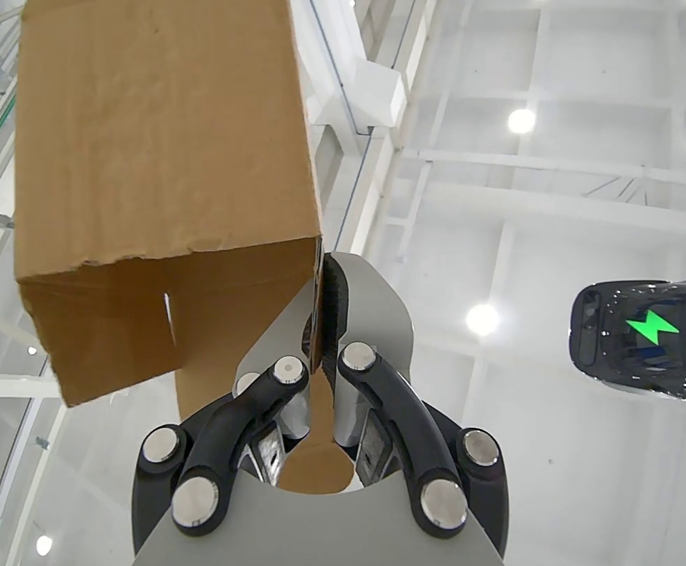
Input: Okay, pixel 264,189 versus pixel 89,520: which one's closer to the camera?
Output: pixel 264,189
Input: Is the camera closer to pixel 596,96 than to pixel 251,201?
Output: no
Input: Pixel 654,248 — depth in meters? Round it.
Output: 3.0 metres
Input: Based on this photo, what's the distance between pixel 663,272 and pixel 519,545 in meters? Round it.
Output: 3.0 metres
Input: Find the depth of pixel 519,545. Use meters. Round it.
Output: 3.3 metres
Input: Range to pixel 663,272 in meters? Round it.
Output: 2.9 metres
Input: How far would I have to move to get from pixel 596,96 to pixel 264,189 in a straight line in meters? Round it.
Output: 4.5 metres
